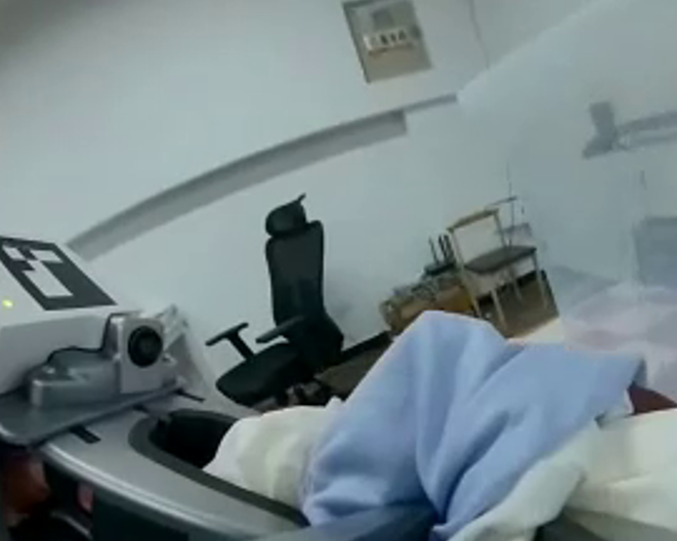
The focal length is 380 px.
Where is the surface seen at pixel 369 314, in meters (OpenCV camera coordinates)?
(0.205, 0.298, 2.614)

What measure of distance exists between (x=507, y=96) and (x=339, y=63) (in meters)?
2.413

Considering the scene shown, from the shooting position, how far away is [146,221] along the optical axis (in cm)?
237.3

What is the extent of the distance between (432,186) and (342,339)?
125.3cm

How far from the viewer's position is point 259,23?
7.250 feet

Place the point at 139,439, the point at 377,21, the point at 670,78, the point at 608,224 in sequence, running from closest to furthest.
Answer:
the point at 670,78
the point at 139,439
the point at 608,224
the point at 377,21

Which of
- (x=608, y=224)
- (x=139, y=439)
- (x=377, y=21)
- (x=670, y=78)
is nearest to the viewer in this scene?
(x=670, y=78)

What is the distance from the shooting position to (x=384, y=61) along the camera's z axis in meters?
2.318

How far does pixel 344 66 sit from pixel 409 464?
8.411 ft

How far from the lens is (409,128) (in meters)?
2.435

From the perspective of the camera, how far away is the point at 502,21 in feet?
6.771

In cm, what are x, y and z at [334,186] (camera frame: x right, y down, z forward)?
(-3.5, -52.7, 246.3)

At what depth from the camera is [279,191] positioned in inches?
95.99

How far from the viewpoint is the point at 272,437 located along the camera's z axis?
0.126m

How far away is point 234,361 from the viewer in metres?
2.547

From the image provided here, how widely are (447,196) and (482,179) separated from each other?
0.291 m

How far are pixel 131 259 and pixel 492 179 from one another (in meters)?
2.397

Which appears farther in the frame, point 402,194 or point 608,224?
point 402,194

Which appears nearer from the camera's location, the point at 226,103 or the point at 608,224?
the point at 608,224

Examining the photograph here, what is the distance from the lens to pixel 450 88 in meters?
2.375

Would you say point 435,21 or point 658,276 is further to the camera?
point 435,21

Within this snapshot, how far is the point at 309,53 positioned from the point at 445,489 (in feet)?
8.473

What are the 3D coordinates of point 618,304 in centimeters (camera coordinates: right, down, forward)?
(16.4, 1.7, 18.3)
